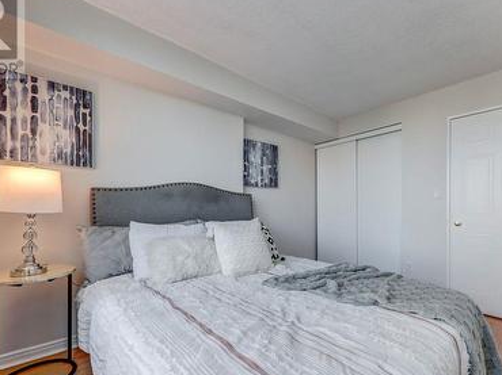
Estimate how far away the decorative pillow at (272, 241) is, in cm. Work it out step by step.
Endpoints: (262, 222), (276, 263)
Real span ≈ 40.7 cm
Apparent span = √((276 − 262)² + (263 − 222)²) = 43 px
Focal length ≈ 280 px
Depth = focal length × real span ÷ apparent span = 280 × 40.7 ÷ 43 = 265.0 cm
